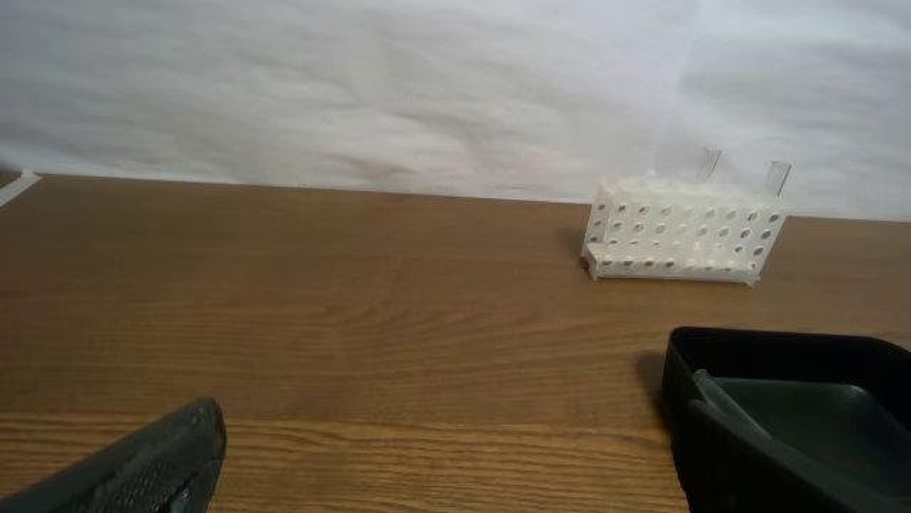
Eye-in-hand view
lateral gap from the fingertips to the translucent white perforated plastic rack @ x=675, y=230 ... 21.6 centimetres to the right.
gripper advance to level with the translucent white perforated plastic rack ... 35.5 centimetres.
